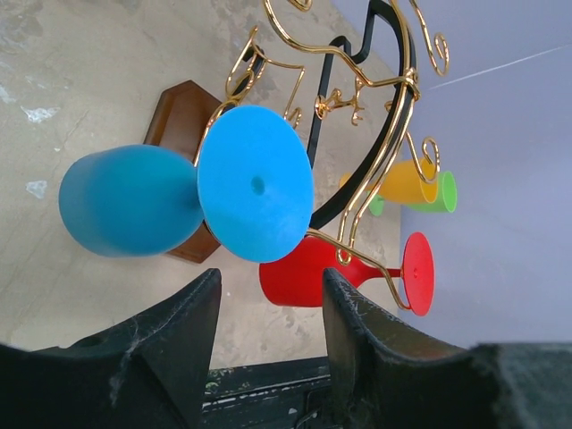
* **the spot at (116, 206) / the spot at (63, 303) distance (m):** 0.191
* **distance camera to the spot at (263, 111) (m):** 0.166
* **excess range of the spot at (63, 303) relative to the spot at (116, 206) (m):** 0.124
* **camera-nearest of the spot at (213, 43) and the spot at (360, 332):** spot at (360, 332)
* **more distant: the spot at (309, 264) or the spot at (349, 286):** spot at (309, 264)
